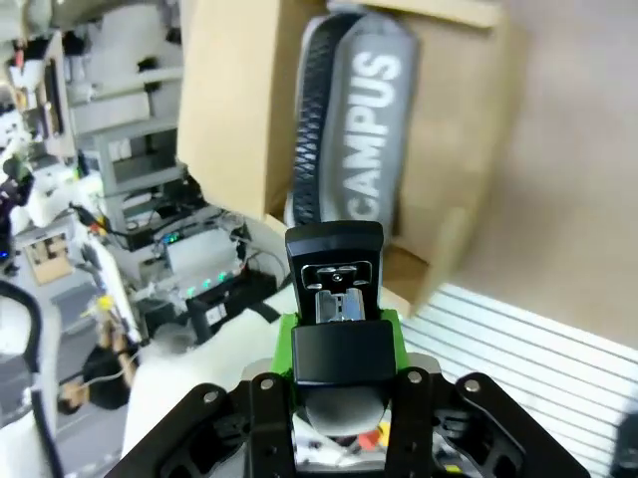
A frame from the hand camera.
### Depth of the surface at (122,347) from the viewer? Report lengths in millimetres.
2198 millimetres

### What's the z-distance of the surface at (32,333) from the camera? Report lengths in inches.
16.1 inches

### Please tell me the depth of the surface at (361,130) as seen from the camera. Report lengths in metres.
0.297 metres

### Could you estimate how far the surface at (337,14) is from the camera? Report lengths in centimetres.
24.4 centimetres

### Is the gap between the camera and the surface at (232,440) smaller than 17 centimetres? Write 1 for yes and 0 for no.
1

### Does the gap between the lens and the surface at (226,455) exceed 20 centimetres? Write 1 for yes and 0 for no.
0

